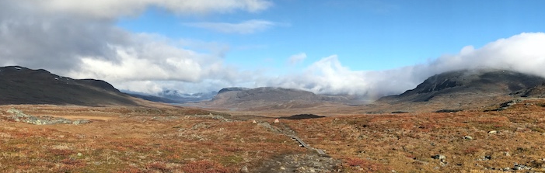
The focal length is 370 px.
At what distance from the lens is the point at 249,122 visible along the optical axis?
67684 mm

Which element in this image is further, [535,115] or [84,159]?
[535,115]

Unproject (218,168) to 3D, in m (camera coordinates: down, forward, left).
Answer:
(5.83, 26.62, 3.83)

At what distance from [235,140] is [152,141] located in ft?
38.4

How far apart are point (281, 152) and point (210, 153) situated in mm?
8387

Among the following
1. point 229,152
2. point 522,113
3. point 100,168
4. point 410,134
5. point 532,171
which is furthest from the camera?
point 522,113

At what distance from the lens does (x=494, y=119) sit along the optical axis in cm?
5465

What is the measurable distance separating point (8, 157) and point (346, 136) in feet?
133

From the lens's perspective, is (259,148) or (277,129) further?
(277,129)

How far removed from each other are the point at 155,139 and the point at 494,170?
3892cm

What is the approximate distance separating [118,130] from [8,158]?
1754 inches

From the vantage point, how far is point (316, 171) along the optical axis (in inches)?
1138

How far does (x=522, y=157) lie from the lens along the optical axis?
33549mm

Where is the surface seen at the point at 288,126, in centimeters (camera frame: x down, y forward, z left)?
(765, 7208, -320)

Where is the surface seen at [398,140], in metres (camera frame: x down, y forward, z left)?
(6.82, 46.60, -15.81)

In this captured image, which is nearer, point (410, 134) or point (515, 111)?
point (410, 134)

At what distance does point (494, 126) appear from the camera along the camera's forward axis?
164 feet

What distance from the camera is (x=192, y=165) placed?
2688 cm

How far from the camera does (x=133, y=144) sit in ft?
116

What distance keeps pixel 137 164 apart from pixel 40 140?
1124 centimetres

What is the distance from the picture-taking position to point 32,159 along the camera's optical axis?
77.7ft

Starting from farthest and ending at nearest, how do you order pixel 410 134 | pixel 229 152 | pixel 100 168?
pixel 410 134, pixel 229 152, pixel 100 168

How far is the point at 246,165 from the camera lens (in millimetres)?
29672
